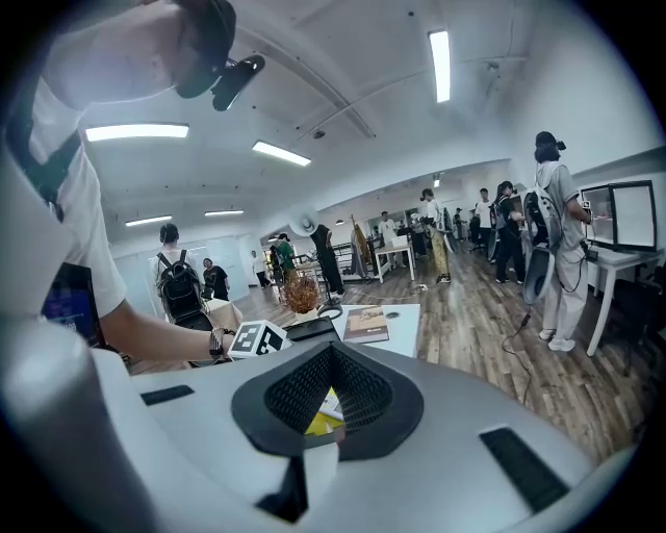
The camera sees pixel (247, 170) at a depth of 3.56 meters.
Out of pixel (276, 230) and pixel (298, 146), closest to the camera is pixel (298, 146).
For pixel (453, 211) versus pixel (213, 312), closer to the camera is pixel (213, 312).
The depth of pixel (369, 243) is 3.64 meters.
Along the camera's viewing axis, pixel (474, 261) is 2.93 meters out.
